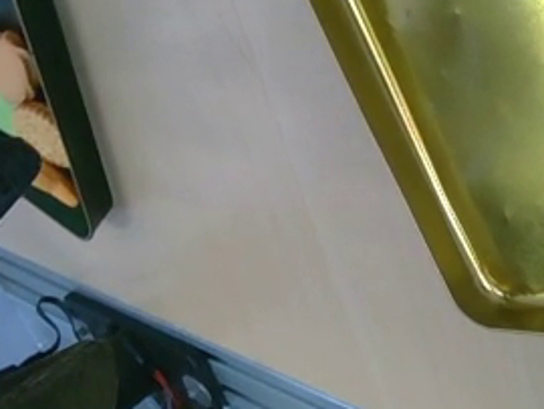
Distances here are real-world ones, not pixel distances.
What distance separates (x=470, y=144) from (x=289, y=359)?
23.4cm

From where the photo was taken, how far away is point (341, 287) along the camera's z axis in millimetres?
378

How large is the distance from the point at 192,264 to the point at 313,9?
250mm

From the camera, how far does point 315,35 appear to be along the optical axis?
29.7cm

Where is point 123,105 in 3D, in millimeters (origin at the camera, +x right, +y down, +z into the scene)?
(-78, -52, 441)

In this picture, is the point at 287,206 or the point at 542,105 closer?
the point at 542,105

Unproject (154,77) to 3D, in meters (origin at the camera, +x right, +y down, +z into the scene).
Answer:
(-0.056, -0.061, 0.401)

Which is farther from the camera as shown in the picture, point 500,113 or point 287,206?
point 287,206

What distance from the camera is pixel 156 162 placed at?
1.476 ft

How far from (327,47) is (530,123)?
8.6 centimetres

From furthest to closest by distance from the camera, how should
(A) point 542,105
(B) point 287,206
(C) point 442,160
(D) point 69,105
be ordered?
(D) point 69,105, (B) point 287,206, (C) point 442,160, (A) point 542,105

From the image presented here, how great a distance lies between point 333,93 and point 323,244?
0.289 ft

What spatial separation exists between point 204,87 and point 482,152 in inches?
5.96

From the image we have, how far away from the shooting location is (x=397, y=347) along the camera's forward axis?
371mm

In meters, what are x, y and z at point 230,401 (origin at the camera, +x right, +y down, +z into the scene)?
(-0.029, 0.142, 0.573)

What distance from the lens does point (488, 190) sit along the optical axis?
0.888 ft

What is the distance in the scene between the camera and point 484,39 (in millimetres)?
240

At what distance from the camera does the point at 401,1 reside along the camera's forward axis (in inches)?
10.08

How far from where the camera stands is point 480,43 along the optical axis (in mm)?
241

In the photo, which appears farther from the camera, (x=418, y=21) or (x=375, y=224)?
(x=375, y=224)

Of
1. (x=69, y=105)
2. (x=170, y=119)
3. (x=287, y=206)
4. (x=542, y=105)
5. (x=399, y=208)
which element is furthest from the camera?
(x=69, y=105)

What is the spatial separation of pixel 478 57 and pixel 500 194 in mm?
50

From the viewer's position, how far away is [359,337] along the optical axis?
0.392m
